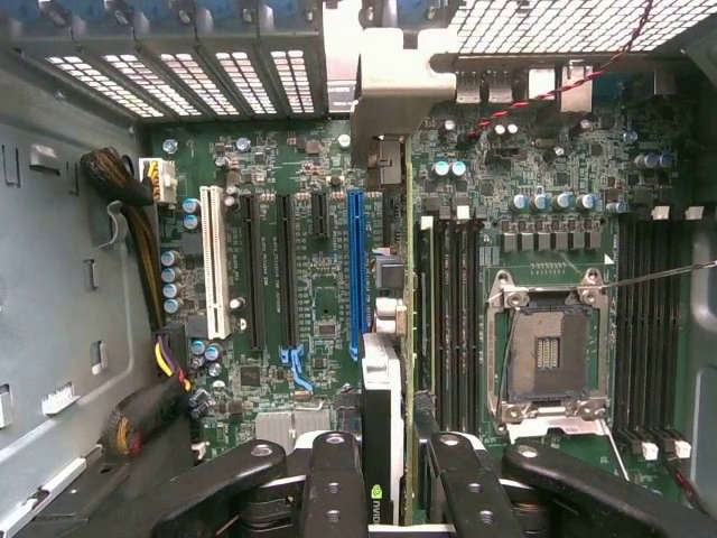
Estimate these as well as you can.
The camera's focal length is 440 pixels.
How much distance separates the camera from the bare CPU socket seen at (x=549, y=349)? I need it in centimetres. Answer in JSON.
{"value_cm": 27.2}
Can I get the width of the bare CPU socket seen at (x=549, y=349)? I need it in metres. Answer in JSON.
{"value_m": 0.048}
